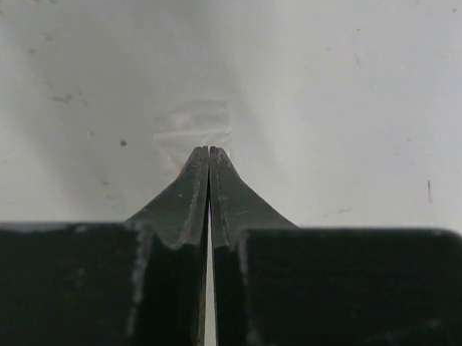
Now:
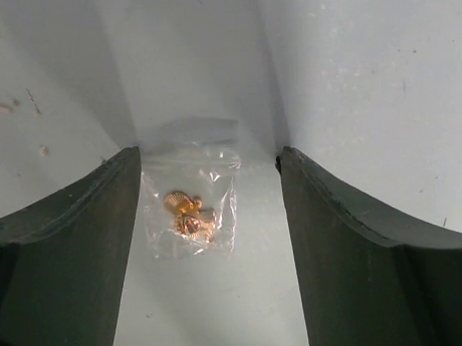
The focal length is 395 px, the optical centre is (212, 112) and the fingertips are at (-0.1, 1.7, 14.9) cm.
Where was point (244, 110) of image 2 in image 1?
[230, 92]
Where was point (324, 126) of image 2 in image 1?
[296, 100]
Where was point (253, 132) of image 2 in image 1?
[241, 110]
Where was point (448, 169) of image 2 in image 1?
[416, 132]
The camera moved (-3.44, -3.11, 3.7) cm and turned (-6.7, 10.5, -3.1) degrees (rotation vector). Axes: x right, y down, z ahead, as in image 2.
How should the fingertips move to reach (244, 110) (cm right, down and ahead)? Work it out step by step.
In image 1: (230, 92)
Lens distortion: small
Corrected for the turn = (230, 92) rotated by (6.7, -10.5, 3.1) degrees = (159, 44)
Disparity in x = 159 - 244 = -85 px
Pixels from centre = 159 - 212 = -53 px
Depth = (focal length × move right - pixels from centre × move ahead) / disparity = (395 × (-3.44) - (-53) × 3.7) / (-85) = (-1358.8 - (-196.1)) / (-85) = -1162.7 / (-85) = 13.7 cm
Right of the camera = (x - centre x) × depth / focal length = (244 - 212) × 13.7 / 395 = 1.1 cm
Down from the camera = (y - centre y) × depth / focal length = (110 - 112) × 13.7 / 395 = -0.1 cm
Offset = (right, down, depth) - fingertips = (1.1, -0.1, 13.7) - (-0.1, 1.7, 14.9) = (1.2, -1.8, -1.2) cm
Between the fingers? no
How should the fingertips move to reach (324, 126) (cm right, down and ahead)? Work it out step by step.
In image 1: (296, 100)
Lens distortion: small
Corrected for the turn = (296, 100) rotated by (6.7, -10.5, 3.1) degrees = (225, 57)
Disparity in x = 225 - 324 = -99 px
Pixels from centre = 225 - 212 = 13 px
Depth = (focal length × move right - pixels from centre × move ahead) / disparity = (395 × (-3.44) - 13 × 3.7) / (-99) = (-1358.8 - 48.1) / (-99) = -1406.9 / (-99) = 14.2 cm
Right of the camera = (x - centre x) × depth / focal length = (324 - 212) × 14.2 / 395 = 4.0 cm
Down from the camera = (y - centre y) × depth / focal length = (126 - 112) × 14.2 / 395 = 0.5 cm
Offset = (right, down, depth) - fingertips = (4.0, 0.5, 14.2) - (-0.1, 1.7, 14.9) = (4.1, -1.2, -0.7) cm
Between the fingers? maybe
